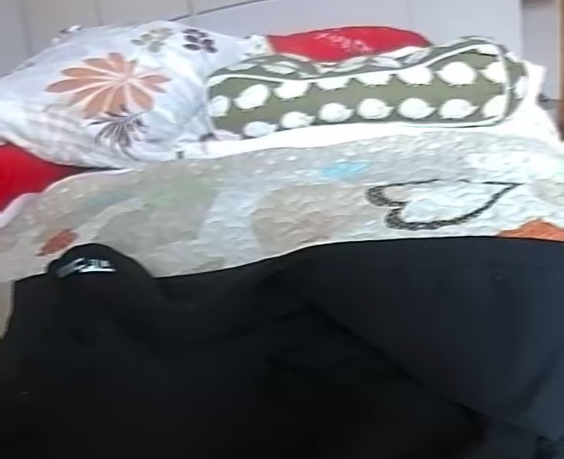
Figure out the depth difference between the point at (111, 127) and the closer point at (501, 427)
54.6cm
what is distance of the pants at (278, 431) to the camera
20.4cm
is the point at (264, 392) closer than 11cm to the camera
No
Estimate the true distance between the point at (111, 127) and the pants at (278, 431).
62.0cm
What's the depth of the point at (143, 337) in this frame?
26.9cm
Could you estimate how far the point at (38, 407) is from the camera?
26.1cm
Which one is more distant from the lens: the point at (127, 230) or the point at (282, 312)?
The point at (127, 230)
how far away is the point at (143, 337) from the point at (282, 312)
8.6cm
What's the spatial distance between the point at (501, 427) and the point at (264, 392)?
9.8cm
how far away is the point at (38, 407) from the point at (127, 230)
26.1cm
